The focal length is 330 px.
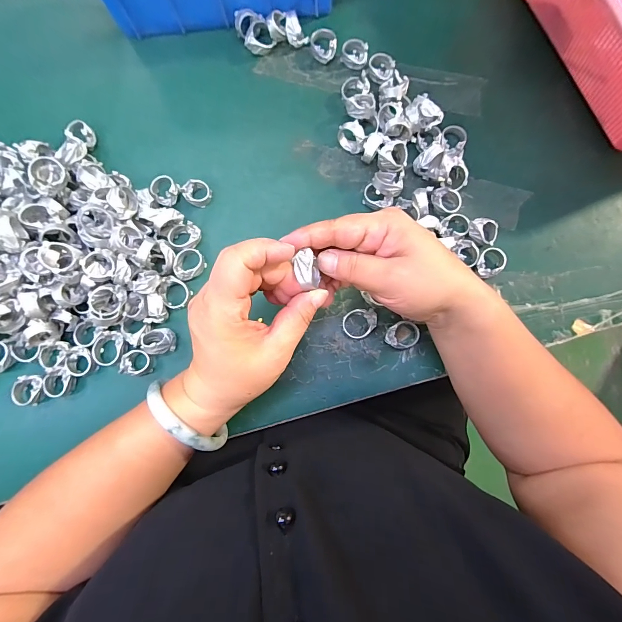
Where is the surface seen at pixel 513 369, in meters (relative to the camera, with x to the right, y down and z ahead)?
(0.148, 0.044, 0.235)

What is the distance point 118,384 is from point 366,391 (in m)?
0.225

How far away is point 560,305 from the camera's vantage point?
0.980 ft

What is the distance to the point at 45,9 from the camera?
1.221 feet

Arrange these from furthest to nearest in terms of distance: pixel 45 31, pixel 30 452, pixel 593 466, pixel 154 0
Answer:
pixel 45 31 > pixel 154 0 > pixel 30 452 > pixel 593 466

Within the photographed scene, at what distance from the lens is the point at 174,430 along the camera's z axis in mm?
213

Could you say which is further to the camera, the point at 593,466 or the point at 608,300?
the point at 608,300

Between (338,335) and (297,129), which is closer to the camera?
(338,335)

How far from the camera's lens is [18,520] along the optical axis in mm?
208

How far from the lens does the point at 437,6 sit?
349 mm

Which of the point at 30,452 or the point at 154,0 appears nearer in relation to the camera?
the point at 30,452

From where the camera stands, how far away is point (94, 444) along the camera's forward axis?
0.736ft

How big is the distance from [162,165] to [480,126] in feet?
1.054

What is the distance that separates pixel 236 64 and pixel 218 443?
0.370m

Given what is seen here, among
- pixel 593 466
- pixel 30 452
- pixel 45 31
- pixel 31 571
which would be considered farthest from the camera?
pixel 45 31

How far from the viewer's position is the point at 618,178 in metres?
0.319

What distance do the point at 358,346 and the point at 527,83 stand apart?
31.4cm

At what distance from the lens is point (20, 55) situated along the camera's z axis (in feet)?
1.209

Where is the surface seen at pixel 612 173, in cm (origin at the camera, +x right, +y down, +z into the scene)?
(29.6, -13.4, 31.9)

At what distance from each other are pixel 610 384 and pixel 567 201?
981 mm

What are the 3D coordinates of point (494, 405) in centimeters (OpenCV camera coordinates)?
(14.6, 7.6, 25.5)

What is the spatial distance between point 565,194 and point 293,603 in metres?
0.395

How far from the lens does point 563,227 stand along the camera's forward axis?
1.020 ft
